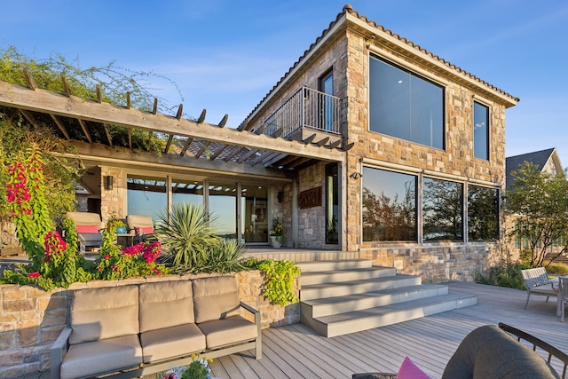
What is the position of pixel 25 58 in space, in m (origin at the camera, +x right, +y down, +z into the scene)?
(-4.12, -2.09, 4.38)

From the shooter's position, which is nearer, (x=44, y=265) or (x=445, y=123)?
(x=44, y=265)

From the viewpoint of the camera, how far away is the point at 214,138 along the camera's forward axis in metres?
4.89

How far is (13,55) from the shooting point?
425cm

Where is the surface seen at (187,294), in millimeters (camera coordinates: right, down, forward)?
(-1168, 1271, 3332)

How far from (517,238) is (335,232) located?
334 inches

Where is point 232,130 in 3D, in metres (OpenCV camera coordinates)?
(-0.94, -1.08, 5.05)

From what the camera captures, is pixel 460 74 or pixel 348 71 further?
pixel 460 74

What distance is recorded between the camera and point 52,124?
5320 millimetres

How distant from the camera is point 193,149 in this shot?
8.02m

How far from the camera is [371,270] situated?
5934 millimetres

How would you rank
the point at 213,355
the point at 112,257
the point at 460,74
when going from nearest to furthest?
the point at 213,355
the point at 112,257
the point at 460,74

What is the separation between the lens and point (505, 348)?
4.27ft

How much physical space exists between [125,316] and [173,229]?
63.3 inches

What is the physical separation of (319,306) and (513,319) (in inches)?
142

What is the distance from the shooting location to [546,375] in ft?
3.51

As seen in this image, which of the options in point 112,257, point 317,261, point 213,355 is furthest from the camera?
point 317,261

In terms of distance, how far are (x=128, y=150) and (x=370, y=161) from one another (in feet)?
19.4

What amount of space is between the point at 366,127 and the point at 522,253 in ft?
31.4

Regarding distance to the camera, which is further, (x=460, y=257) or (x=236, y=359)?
(x=460, y=257)

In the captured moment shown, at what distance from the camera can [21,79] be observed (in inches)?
167

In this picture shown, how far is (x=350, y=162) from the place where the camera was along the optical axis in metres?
6.69

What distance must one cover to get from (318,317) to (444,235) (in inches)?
245
